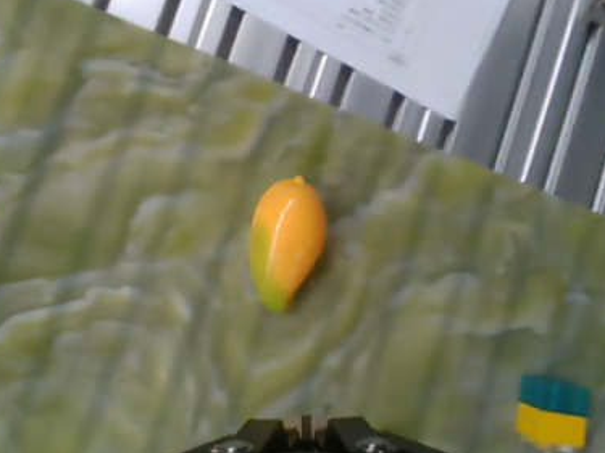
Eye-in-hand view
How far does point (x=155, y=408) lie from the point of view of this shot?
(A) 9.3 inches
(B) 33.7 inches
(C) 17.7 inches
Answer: C
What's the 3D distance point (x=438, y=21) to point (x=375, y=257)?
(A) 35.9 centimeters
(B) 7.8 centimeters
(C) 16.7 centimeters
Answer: C
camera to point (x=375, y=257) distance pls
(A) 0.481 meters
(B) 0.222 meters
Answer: A
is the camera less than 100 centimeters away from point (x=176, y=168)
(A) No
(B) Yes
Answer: B
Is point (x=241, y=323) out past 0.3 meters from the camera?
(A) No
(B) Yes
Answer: B
